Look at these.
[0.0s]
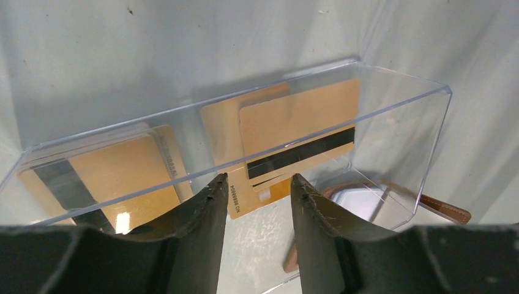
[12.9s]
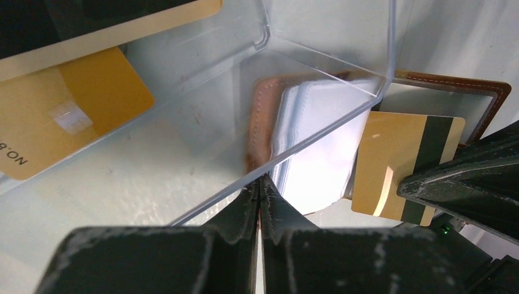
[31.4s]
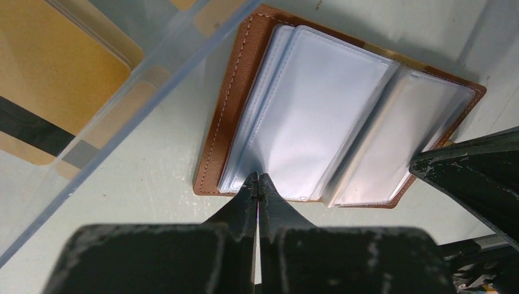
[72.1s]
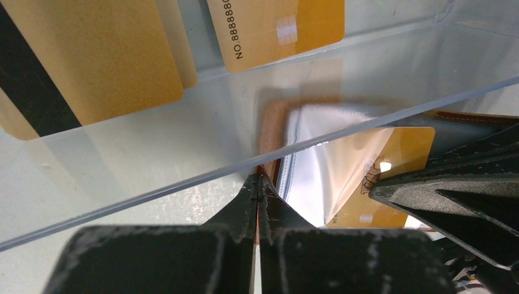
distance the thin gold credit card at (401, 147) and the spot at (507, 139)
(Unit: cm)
My estimate is 5.2 centimetres.
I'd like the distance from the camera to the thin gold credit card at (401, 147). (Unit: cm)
Somewhere near 14.5 centimetres.
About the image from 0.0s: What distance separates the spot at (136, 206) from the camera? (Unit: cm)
13.8 centimetres, roughly.
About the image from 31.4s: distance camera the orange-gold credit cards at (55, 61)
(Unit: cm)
It's about 8.3 centimetres away.
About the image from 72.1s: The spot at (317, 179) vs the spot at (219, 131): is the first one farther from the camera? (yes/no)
yes
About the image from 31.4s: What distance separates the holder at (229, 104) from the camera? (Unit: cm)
It's about 12.5 centimetres away.
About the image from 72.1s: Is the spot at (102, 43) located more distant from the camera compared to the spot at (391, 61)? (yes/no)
no
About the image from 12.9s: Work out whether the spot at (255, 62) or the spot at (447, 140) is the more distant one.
The spot at (447, 140), it's more distant.
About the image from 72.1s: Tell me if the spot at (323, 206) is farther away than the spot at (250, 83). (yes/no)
yes
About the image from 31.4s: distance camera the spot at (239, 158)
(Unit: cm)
It's roughly 14.1 centimetres from the lens.
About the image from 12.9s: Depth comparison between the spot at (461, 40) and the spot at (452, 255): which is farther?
It would be the spot at (452, 255).
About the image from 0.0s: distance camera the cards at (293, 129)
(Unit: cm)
It's about 17.4 centimetres away.
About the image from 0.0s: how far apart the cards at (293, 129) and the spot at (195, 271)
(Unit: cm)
Close to 11.3 centimetres.
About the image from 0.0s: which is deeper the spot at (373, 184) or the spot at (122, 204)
That's the spot at (373, 184).
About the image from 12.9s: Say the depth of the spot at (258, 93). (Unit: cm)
Maybe 12.5 centimetres.
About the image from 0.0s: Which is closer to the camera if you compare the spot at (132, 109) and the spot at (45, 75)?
It's the spot at (45, 75).
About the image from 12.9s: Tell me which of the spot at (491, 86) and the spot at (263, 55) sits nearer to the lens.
Looks like the spot at (263, 55).
